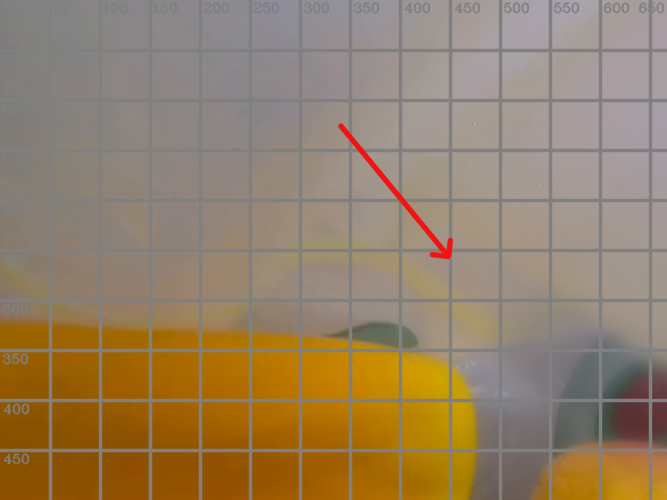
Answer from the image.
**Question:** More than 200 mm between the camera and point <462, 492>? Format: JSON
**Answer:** {"answer": false}

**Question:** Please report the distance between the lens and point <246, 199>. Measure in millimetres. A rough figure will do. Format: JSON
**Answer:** {"answer_mm": 163}

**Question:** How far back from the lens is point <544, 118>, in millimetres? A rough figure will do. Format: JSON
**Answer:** {"answer_mm": 211}

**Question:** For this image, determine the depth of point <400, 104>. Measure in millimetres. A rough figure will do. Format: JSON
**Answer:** {"answer_mm": 192}

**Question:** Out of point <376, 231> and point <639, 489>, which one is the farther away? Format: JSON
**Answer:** {"answer": "point <376, 231>"}

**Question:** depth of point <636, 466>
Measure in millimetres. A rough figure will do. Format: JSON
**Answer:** {"answer_mm": 99}

